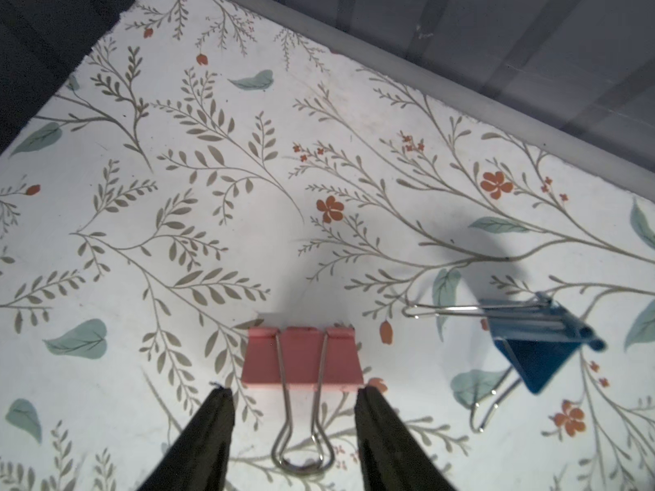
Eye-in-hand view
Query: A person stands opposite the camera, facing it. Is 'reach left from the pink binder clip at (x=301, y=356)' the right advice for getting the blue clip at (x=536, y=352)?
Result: yes
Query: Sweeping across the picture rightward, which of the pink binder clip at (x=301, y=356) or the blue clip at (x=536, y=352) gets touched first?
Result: the pink binder clip
